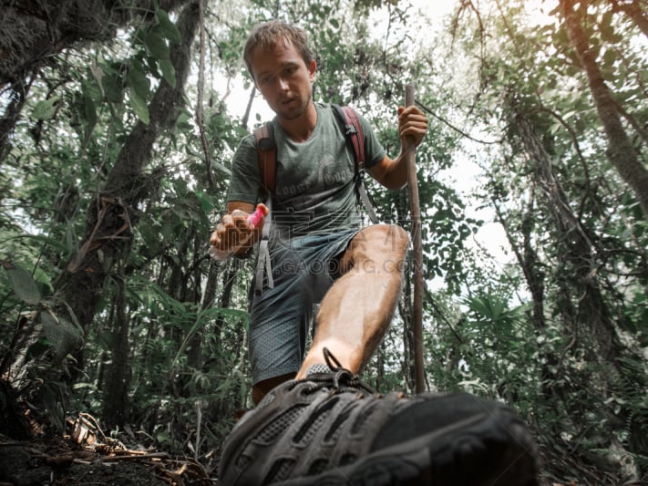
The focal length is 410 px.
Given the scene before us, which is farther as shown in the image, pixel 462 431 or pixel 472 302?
pixel 472 302

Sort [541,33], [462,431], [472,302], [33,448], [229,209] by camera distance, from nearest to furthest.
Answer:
[462,431], [33,448], [229,209], [541,33], [472,302]

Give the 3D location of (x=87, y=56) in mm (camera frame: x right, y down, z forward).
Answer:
(-1192, -939, 2048)

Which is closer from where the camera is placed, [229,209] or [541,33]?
[229,209]

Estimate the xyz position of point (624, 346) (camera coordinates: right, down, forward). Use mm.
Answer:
(2729, 934, 3734)

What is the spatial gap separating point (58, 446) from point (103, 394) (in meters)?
1.78

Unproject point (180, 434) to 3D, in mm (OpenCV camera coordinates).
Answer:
(-1039, 1387, 2951)

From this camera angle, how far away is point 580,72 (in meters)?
3.80

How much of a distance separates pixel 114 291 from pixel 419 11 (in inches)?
218

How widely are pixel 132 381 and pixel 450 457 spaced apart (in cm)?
379

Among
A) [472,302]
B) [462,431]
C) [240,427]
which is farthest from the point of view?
[472,302]

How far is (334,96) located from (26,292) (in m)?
4.52

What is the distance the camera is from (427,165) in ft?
17.7

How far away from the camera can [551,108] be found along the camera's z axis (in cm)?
424

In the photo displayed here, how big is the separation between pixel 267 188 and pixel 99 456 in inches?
49.8

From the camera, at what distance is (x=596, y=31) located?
3.22 m

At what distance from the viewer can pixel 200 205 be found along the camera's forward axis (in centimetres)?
288

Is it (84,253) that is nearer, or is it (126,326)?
(84,253)

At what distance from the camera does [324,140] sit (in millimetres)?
1939

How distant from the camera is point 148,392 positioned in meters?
3.57

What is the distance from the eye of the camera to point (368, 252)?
4.44 ft

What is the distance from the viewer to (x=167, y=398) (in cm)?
320

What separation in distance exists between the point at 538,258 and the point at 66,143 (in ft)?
20.3
